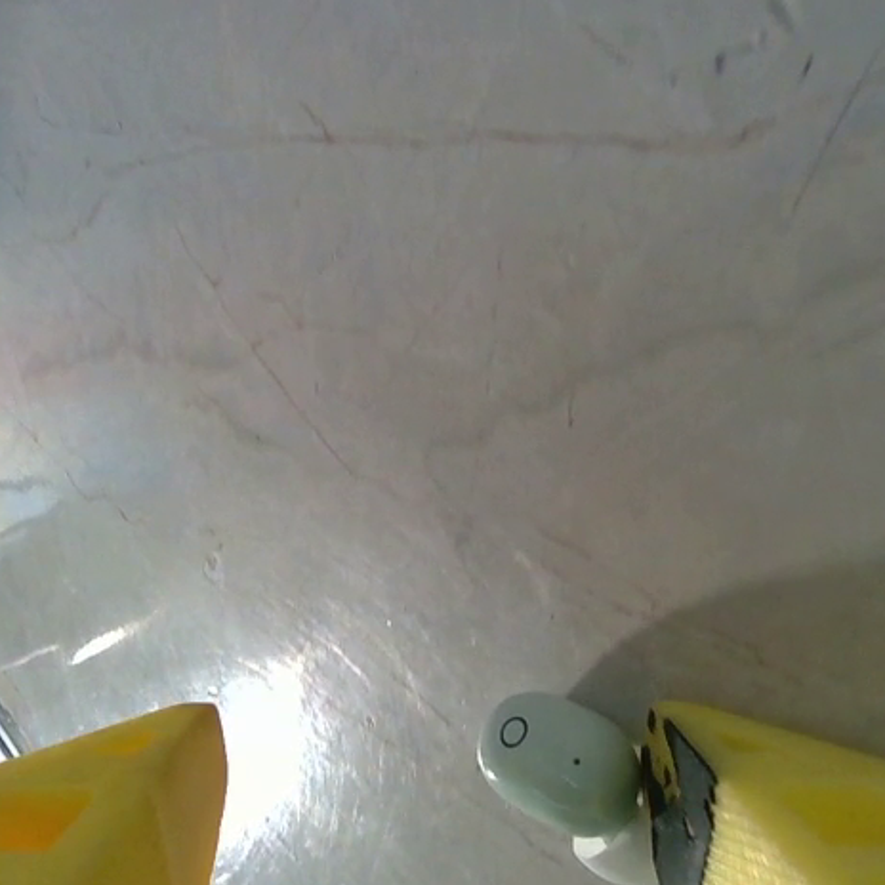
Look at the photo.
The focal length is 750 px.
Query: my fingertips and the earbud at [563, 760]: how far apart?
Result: 1.7 centimeters
